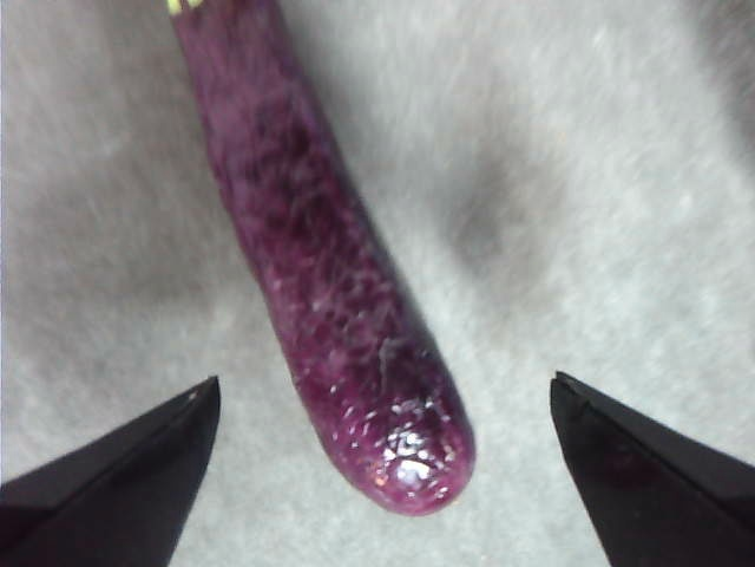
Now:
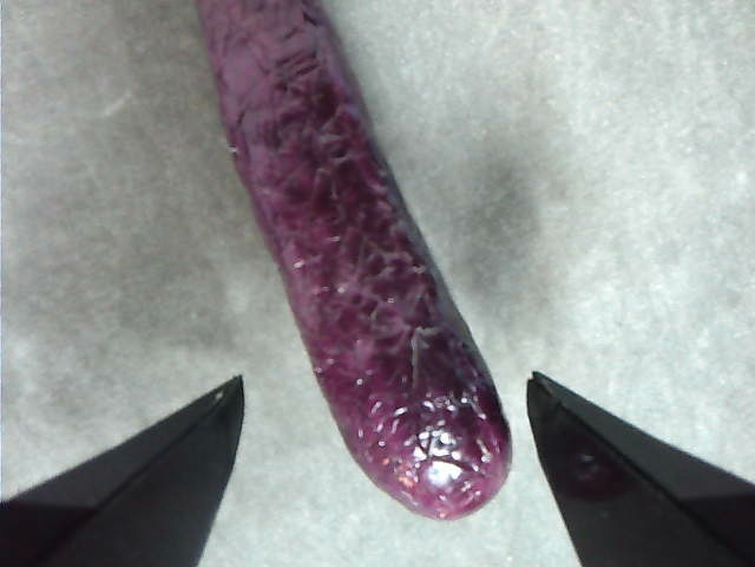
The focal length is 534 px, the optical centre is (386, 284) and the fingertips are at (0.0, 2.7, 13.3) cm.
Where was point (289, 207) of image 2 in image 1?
[268, 234]
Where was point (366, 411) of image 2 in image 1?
[339, 416]
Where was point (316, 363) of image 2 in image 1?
[294, 373]
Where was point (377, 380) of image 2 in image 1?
[350, 387]
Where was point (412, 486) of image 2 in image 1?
[383, 484]
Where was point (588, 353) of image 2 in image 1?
[550, 362]
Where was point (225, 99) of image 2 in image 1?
[212, 141]
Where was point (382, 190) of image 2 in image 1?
[352, 218]
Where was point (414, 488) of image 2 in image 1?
[385, 486]
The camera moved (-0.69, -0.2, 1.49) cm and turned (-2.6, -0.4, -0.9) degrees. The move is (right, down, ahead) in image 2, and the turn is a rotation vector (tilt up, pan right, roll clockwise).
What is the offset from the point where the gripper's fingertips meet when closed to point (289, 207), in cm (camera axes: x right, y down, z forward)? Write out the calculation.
Match in image 1: (268, 234)
Lens distortion: small
Without the rotation = (268, 234) rotated by (2.6, 0.4, 0.9) degrees = (272, 208)
Parallax in x = 272 - 289 = -17 px
Pixels from centre = 272 - 386 = -114 px
Depth = (focal length * move right - pixels from centre * move ahead) / parallax = (534 * (-0.69) - (-114) * 1.49) / (-17) = (-368.46 - (-169.86)) / (-17) = -198.6 / (-17) = 11.7 cm
Right of the camera = (x - centre x) * depth / focal length = (289 - 386) * 11.7 / 534 = -2.1 cm
Down from the camera = (y - centre y) * depth / focal length = (207 - 284) * 11.7 / 534 = -1.7 cm
Offset = (right, down, depth) - fingertips = (-2.1, -1.7, 11.7) - (0.0, 2.7, 13.3) = (-2.1, -4.4, -1.6) cm
Between the fingers? no
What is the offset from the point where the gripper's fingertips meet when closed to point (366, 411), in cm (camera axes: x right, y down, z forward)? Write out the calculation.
Match in image 1: (339, 416)
Lens distortion: small
Without the rotation = (339, 416) rotated by (2.6, 0.4, 0.9) degrees = (341, 390)
Parallax in x = 341 - 366 = -25 px
Pixels from centre = 341 - 386 = -45 px
Depth = (focal length * move right - pixels from centre * move ahead) / parallax = (534 * (-0.69) - (-45) * 1.49) / (-25) = (-368.46 - (-67.05)) / (-25) = -301.41 / (-25) = 12.1 cm
Right of the camera = (x - centre x) * depth / focal length = (366 - 386) * 12.1 / 534 = -0.5 cm
Down from the camera = (y - centre y) * depth / focal length = (411 - 284) * 12.1 / 534 = 2.9 cm
Offset = (right, down, depth) - fingertips = (-0.5, 2.9, 12.1) - (0.0, 2.7, 13.3) = (-0.5, 0.2, -1.2) cm
Between the fingers? yes
